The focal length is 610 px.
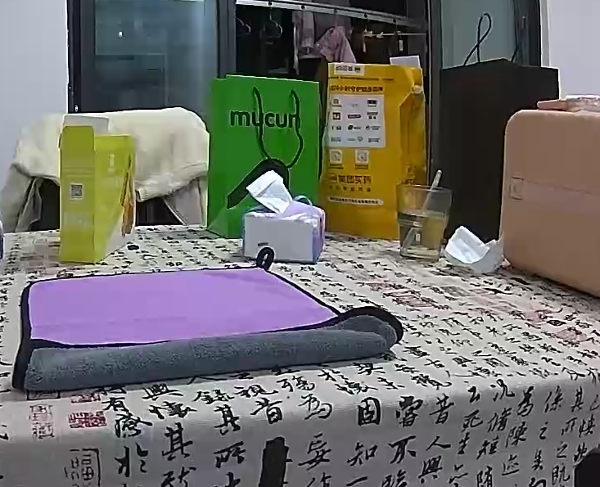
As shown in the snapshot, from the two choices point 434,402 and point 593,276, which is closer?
point 434,402

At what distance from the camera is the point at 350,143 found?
107.4cm

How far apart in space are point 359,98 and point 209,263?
0.445m

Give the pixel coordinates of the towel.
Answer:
(199, 326)

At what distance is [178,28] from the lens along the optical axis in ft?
8.151

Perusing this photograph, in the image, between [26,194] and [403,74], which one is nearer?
[403,74]

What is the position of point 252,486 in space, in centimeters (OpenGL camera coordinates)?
(-2.7, -15.5, -37.0)

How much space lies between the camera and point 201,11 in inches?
98.13

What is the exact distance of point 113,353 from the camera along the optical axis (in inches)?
15.71

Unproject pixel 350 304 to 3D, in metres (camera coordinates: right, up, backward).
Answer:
(0.053, -0.062, -0.637)

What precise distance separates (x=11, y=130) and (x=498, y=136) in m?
1.755

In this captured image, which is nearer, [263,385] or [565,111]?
[263,385]

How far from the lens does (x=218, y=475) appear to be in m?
0.360

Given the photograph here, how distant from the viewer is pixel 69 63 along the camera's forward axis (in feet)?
7.270

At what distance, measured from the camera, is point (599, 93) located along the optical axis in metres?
3.020

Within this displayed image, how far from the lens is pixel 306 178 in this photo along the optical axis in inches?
41.30

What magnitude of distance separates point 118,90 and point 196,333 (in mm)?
2172

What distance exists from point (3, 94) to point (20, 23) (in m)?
0.293
